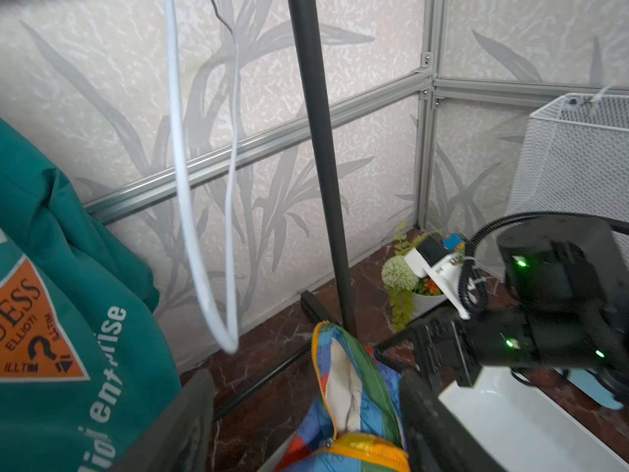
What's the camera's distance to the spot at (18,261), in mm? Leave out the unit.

197

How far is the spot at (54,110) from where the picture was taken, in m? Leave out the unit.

0.338

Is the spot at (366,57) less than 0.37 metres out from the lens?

No

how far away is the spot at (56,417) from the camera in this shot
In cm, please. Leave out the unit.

18.6

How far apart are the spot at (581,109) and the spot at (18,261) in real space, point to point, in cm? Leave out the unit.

68.4

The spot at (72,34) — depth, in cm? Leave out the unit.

31.7

